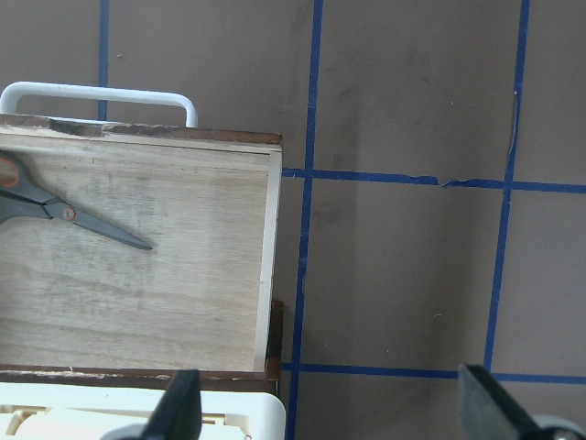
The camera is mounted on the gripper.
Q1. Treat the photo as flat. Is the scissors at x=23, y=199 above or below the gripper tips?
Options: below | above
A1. above

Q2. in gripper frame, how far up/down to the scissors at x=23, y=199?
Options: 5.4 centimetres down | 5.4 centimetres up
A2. 5.4 centimetres up

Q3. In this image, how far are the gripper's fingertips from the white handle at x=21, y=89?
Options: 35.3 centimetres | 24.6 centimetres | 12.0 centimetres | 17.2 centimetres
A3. 35.3 centimetres

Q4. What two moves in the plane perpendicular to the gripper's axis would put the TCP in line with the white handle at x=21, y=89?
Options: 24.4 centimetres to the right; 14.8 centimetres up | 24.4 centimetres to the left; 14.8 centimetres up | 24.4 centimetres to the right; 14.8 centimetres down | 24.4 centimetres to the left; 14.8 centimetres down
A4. 24.4 centimetres to the left; 14.8 centimetres up

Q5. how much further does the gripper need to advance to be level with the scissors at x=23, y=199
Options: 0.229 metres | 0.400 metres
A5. 0.229 metres

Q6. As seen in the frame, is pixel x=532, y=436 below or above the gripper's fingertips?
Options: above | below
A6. below

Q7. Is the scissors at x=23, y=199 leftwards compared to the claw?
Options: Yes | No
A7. Yes

